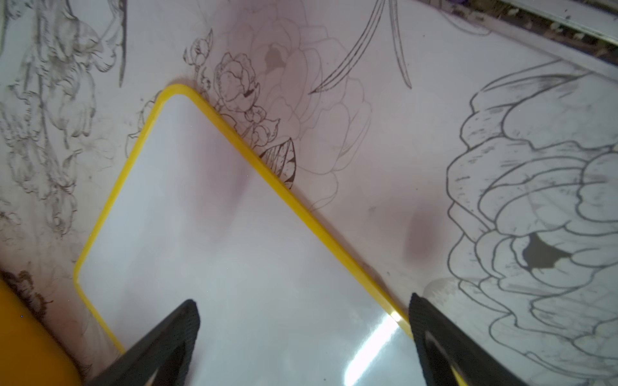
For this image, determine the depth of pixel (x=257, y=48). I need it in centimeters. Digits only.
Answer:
12.1
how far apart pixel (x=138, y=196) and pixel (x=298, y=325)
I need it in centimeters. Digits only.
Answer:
14.6
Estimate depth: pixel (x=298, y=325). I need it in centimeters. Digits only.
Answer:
13.8
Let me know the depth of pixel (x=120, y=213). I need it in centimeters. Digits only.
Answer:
17.3
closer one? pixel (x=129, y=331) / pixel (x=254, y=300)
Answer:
pixel (x=254, y=300)
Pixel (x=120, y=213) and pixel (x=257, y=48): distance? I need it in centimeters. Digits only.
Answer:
15.9
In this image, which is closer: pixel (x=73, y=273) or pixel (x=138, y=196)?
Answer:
pixel (x=138, y=196)
